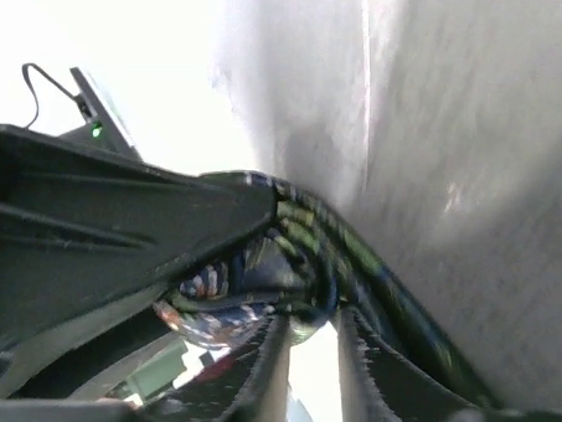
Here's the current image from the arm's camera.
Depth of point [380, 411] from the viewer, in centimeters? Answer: 7.0 cm
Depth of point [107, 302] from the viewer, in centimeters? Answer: 12.1 cm
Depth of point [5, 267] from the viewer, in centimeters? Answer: 12.6 cm
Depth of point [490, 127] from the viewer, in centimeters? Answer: 6.8 cm
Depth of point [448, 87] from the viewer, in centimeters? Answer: 7.2 cm
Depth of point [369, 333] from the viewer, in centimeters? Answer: 11.2 cm
